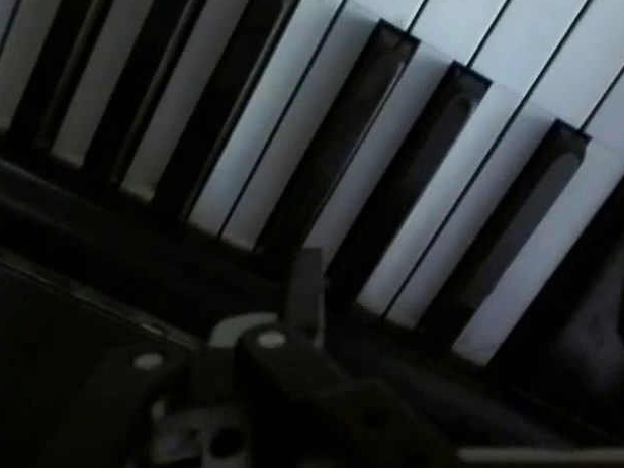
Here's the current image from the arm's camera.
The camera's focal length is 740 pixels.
outermost black key position in the image	(527, 210)
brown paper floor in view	no
